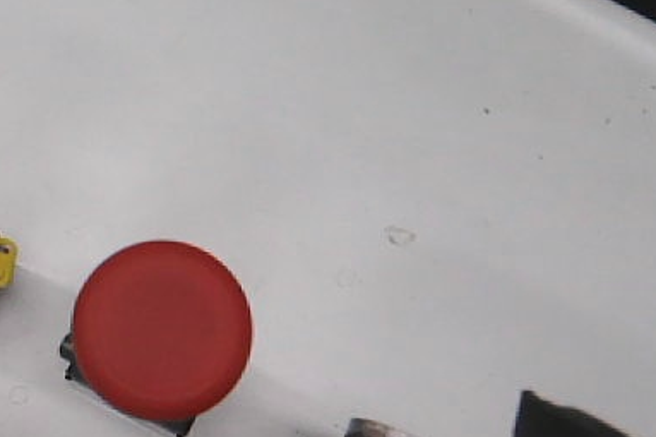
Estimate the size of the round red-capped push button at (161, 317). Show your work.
Physical size: about 3.8 cm
Edge pixels: (161, 240), (161, 420)
Size in the image = 420 - 240 = 180 px
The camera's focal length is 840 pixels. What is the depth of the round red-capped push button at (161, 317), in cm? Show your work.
Distance = focal length * physical size / size in the image = 840 * 3.8 / 180 = 17.7 cm
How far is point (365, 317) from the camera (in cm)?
26.0
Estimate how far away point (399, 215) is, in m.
0.27
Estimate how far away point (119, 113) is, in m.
0.27
